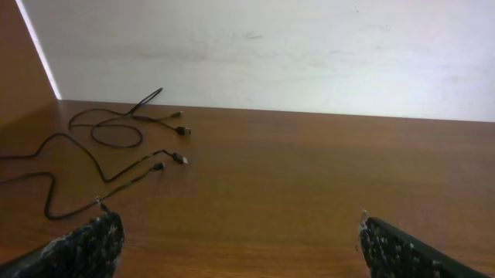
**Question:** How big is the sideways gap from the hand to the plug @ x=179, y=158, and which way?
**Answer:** From here, 11.3 cm to the left.

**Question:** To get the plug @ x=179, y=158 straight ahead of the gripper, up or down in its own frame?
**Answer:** It's down.

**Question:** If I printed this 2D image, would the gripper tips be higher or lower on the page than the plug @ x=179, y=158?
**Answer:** In the 2D image, the gripper tips appear lower than the plug @ x=179, y=158.

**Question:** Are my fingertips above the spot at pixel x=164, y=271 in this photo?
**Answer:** Yes.

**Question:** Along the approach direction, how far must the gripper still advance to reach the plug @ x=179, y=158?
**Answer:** About 29.0 cm, forward only.

